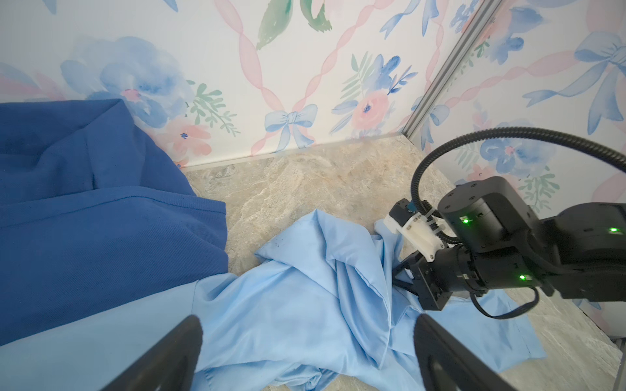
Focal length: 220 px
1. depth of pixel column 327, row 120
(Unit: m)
0.605 m
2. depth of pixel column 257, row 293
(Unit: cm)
29.4 cm
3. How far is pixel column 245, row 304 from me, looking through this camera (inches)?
10.9 in
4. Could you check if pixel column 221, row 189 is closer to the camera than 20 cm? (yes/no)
No
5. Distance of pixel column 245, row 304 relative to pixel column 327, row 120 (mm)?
482 mm
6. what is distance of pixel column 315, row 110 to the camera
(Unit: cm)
55.7 cm
